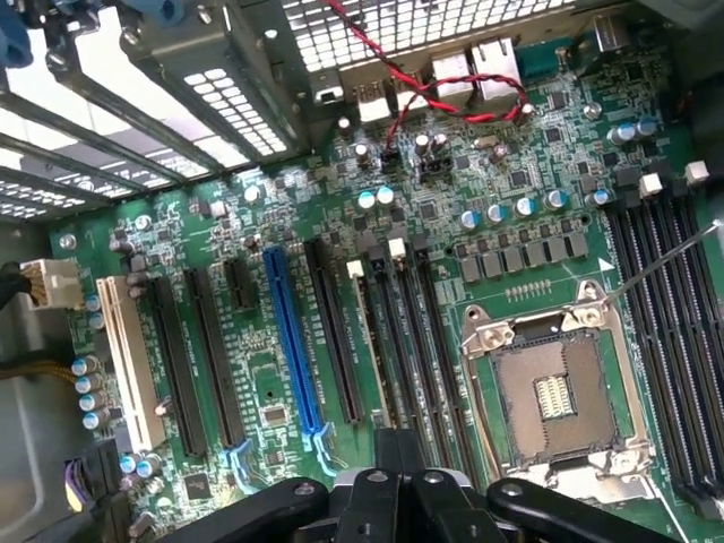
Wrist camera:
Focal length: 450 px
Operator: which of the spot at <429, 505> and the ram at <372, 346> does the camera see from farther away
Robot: The ram at <372, 346> is farther.
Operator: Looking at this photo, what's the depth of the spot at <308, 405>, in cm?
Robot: It's roughly 21.2 cm from the lens.
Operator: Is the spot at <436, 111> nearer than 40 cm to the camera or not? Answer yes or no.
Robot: yes
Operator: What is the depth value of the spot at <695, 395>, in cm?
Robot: I'd say 20.9 cm.
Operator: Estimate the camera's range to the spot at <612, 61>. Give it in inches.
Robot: 8.2 in from the camera.
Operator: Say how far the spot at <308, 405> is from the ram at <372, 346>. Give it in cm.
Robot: 4.2 cm or so.
